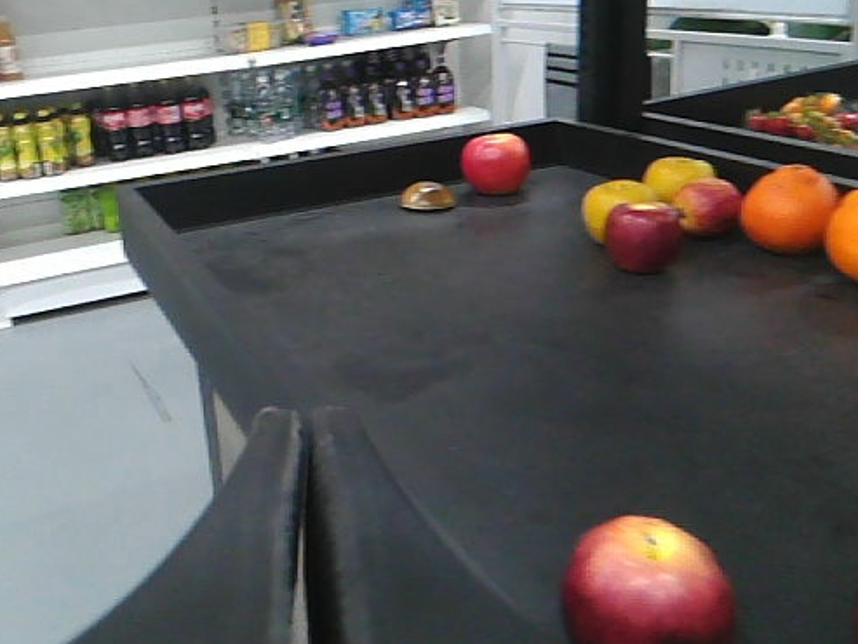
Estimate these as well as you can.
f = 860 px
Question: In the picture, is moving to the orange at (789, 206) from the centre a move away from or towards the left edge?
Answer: away from

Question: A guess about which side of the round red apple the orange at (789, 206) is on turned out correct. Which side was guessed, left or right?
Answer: right

